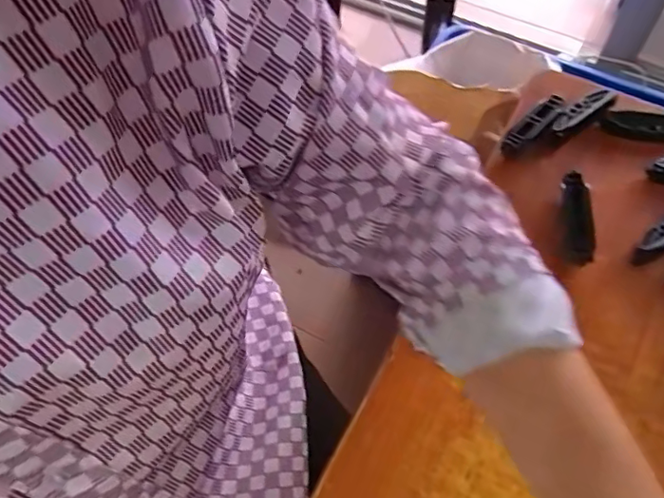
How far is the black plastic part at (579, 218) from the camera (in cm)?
42.8
